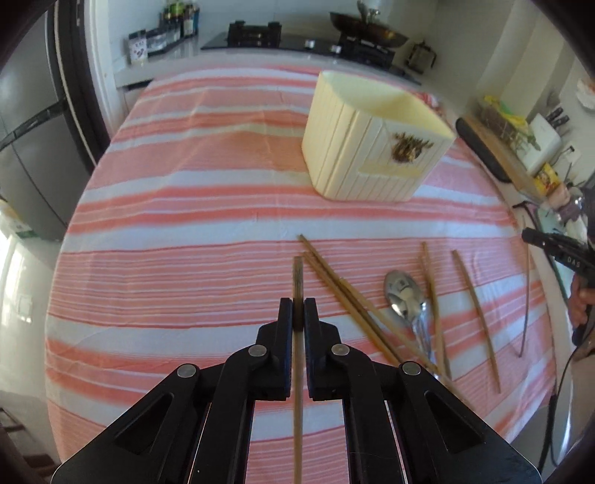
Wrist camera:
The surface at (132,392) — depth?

about 5.4 in

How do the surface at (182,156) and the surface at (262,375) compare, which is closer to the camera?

the surface at (262,375)

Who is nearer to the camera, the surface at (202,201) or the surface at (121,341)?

the surface at (121,341)

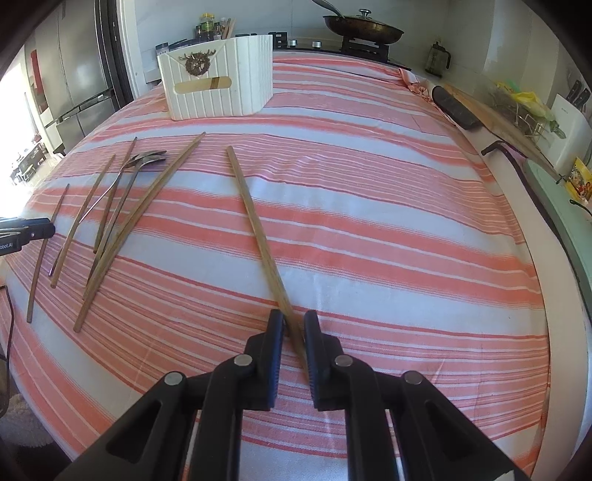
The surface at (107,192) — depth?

about 7.7 in

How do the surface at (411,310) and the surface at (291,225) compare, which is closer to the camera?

the surface at (411,310)

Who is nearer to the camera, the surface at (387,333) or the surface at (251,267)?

the surface at (387,333)

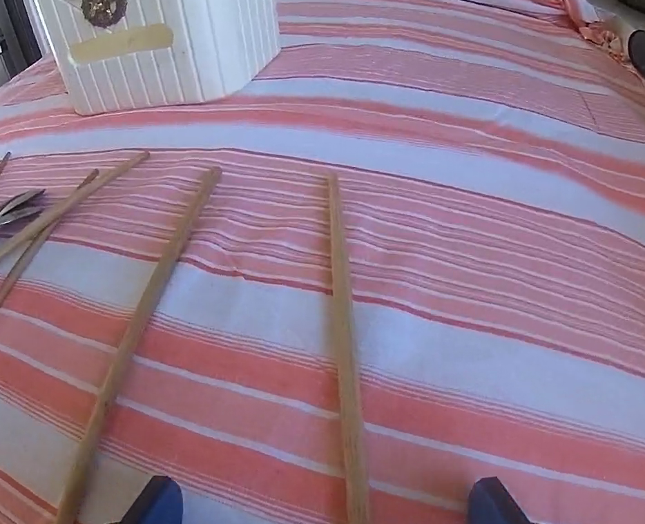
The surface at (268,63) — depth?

about 12.9 in

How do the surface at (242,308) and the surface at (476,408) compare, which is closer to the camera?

the surface at (476,408)

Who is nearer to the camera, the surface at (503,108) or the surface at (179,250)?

the surface at (179,250)

